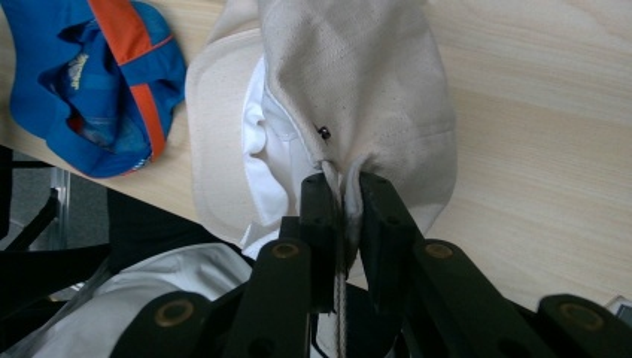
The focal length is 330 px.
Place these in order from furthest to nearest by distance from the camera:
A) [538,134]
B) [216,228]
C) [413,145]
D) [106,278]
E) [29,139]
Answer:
[106,278]
[29,139]
[216,228]
[538,134]
[413,145]

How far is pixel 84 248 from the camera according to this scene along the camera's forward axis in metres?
0.492

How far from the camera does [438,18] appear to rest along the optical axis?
240 millimetres

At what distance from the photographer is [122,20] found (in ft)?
0.936

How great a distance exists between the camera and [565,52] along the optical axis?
22.0 centimetres

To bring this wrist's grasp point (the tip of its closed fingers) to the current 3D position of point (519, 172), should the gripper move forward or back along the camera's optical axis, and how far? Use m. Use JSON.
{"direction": "forward", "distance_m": 0.130}

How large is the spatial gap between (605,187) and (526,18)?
0.131 m

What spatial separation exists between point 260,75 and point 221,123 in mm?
61

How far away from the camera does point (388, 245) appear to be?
76 mm

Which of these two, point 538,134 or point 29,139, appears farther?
point 29,139

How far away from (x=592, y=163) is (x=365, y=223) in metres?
0.229

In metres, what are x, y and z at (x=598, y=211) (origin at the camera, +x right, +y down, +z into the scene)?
(0.203, 0.023, 0.231)

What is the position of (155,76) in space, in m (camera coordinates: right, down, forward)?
(-0.147, -0.094, 0.297)

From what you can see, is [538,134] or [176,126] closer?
[538,134]

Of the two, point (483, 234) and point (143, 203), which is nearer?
point (483, 234)

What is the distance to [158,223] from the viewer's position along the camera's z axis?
445 millimetres

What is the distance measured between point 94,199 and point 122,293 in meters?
1.072

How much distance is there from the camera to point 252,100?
0.903ft

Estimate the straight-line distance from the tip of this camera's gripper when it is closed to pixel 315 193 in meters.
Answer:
0.022

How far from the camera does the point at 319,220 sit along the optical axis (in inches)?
3.12

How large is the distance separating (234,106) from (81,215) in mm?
1340

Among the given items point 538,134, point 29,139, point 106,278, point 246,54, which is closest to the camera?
point 538,134

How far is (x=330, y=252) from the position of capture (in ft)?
0.255

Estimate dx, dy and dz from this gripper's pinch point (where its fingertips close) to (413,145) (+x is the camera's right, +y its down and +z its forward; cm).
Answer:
(3.0, -2.0, 1.6)

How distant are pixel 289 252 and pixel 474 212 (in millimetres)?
229

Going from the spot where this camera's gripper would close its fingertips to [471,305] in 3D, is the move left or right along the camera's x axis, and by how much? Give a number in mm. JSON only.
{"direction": "right", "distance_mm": 18}

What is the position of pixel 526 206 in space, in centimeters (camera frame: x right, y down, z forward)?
(16.1, 2.1, 24.5)
